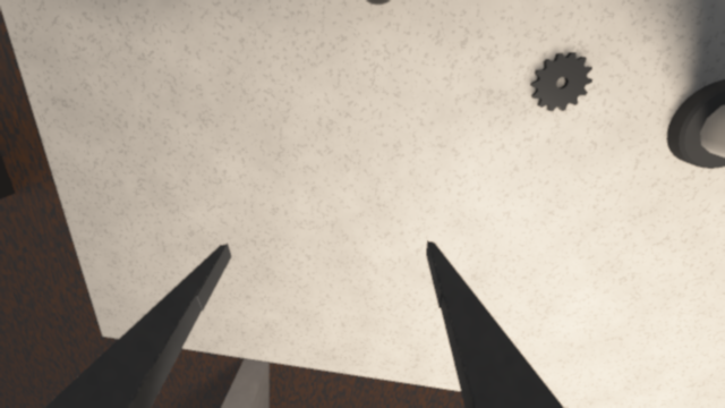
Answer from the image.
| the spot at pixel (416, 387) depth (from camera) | 76.9 inches |
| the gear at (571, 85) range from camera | 13.1 inches |
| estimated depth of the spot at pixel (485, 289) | 18.1 inches |
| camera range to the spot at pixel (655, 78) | 13.1 inches |
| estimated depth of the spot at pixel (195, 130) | 15.5 inches |
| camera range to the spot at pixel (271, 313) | 20.1 inches |
